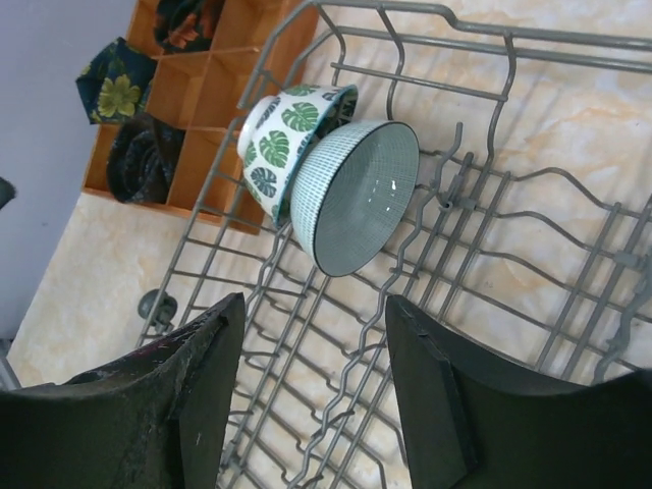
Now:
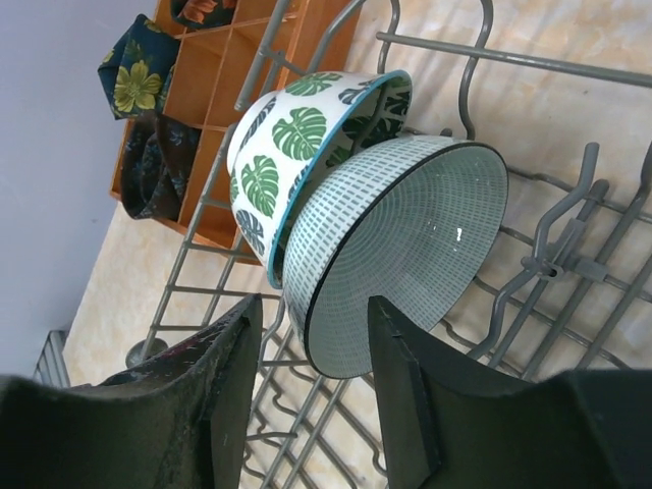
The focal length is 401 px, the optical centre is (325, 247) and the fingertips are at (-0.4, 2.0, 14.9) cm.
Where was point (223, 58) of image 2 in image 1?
[203, 75]
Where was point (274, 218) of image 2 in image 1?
[286, 168]
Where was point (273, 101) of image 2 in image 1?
[278, 99]
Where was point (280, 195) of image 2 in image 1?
[291, 152]
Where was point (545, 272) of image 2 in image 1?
[443, 205]
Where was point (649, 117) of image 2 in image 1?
[491, 118]
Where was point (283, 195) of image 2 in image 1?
[293, 152]
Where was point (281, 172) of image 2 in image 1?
[290, 139]
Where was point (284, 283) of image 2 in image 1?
[292, 214]
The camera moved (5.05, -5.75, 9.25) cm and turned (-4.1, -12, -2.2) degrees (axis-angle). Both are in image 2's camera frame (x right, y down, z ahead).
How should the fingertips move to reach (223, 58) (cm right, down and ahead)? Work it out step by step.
Match in image 1: (203, 75)
Lens distortion: small
Without the rotation = (203, 75) rotated by (4.1, 12, 2.2) degrees = (295, 44)
Disparity in x = 295 − 223 = 72 px
Pixels from centre = 295 − 325 = -30 px
Depth = (focal length × move right − pixels from centre × move ahead) / disparity = (401 × 5.05 − (-30) × 9.25) / 72 = (2025.05 − (-277.5)) / 72 = 2302.55 / 72 = 32.0 cm
Right of the camera ≈ -8.3 cm
Down from the camera ≈ -15.3 cm
From the fingertips = (right, down, depth) − fingertips = (-8.3, -15.3, 32.0) − (-0.4, 2.0, 14.9) = (-7.9, -17.3, 17.1) cm
Between the fingers? no
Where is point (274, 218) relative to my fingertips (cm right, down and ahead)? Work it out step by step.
Match in image 1: (286, 168)
Lens distortion: small
Without the rotation = (286, 168) rotated by (4.1, 12, 2.2) degrees = (374, 138)
Disparity in x = 374 − 274 = 100 px
Pixels from centre = 374 − 325 = 49 px
Depth = (focal length × move right − pixels from centre × move ahead) / disparity = (401 × 5.05 − 49 × 9.25) / 100 = (2025.05 − 453.25) / 100 = 1571.8 / 100 = 15.7 cm
Right of the camera = (x − centre x) × depth / focal length = (274 − 325) × 15.7 / 401 = -2.0 cm
Down from the camera = (y − centre y) × depth / focal length = (218 − 247) × 15.7 / 401 = -1.1 cm
From the fingertips = (right, down, depth) − fingertips = (-2.0, -1.1, 15.7) − (-0.4, 2.0, 14.9) = (-1.6, -3.1, 0.8) cm
Between the fingers? no
